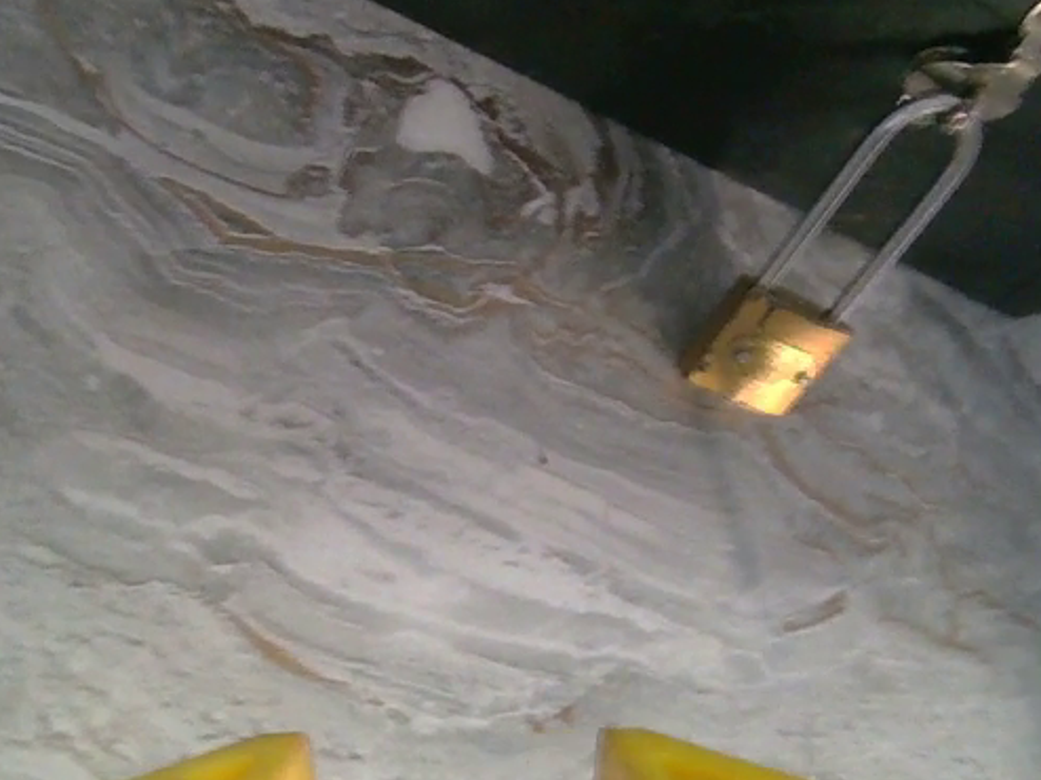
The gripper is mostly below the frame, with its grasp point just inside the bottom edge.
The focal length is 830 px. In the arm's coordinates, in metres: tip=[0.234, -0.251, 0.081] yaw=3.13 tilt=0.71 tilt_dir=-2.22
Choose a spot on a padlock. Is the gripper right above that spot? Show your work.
Padlock: at (765, 348)
Spot straight below the gripper: (285, 687)
Offset right in the picture ≈ 0.099 m
Offset up in the picture ≈ 0.069 m
Picture right, in the arm's axes = (cos(yaw), sin(yaw)) = (cos(3.13), sin(3.13)) = (-1.000, 0.012)
Picture up, in the arm's axes = (-sin(yaw), cos(yaw)) = (-0.012, -1.000)
Move = offset right × picture right + offset up × picture up = 0.099 × (-1.000, 0.012) + 0.069 × (-0.012, -1.000) = (-0.100, -0.068) m
Target = tip + move = (0.234, -0.251) + (-0.100, -0.068) = (0.134, -0.319) m
Length of the move = √((-0.100)² + (-0.068)²) = 0.121 m
Lined up (within 0.02 m)? 0.121 ≥ 0.02, so no
